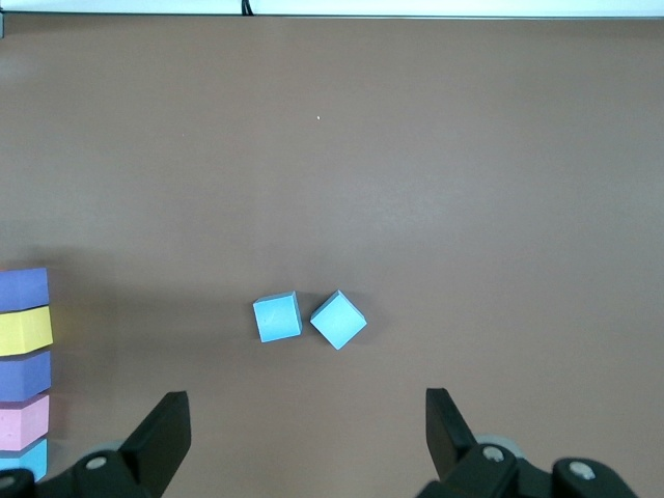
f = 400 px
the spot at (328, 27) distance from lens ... 25 inches.
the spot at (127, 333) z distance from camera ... 26 inches.
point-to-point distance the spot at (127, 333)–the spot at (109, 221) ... 7 inches.
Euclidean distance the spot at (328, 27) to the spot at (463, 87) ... 9 inches.
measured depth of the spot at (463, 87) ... 25 inches.
